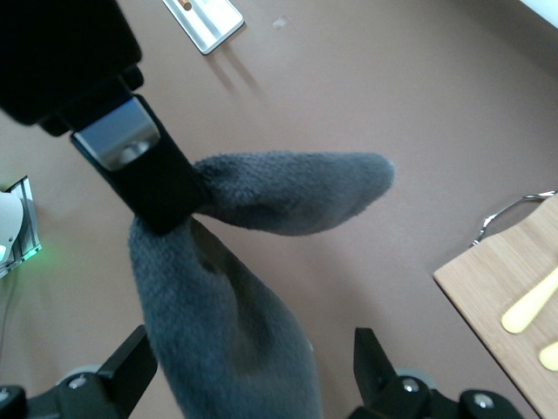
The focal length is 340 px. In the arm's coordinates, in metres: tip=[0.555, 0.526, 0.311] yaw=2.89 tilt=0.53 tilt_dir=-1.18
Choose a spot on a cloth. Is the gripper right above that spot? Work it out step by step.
Cloth: at (227, 333)
Going straight down, the gripper lands at: (258, 333)
Gap right in the picture ~ 0.006 m, ignoring height (the point only appears left of the landing spot because of the viewpoint)
Gap up in the picture ~ 0.002 m
Picture right, in the arm's axes = (cos(yaw), sin(yaw)) = (cos(2.89), sin(2.89)) = (-0.969, 0.249)
Picture up, in the arm's axes = (-sin(yaw), cos(yaw)) = (-0.249, -0.969)
Move = gap right * picture right + gap up * picture up = 0.006 * (-0.969, 0.249) + 0.002 * (-0.249, -0.969) = (-0.006, 0.000) m
Target = tip + move = (0.555, 0.526) + (-0.006, 0.000) = (0.549, 0.526) m
Length of the move = sqrt((-0.006)**2 + 0.000**2) = 0.006 m
Lined up (within 0.02 m)? 0.006 < 0.02, so yes
